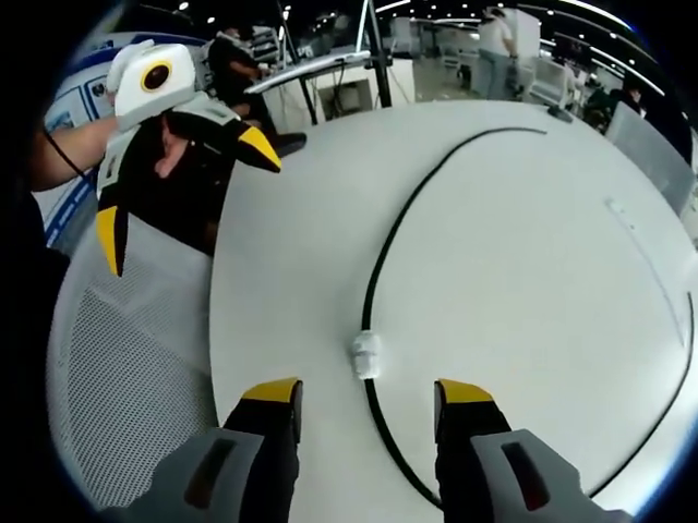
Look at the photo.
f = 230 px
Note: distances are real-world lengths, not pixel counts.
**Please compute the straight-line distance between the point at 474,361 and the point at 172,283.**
Just about 32.8 centimeters.

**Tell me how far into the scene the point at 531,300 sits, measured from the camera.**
Roughly 15.6 centimeters.

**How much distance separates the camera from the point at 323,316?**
18.4 centimeters.

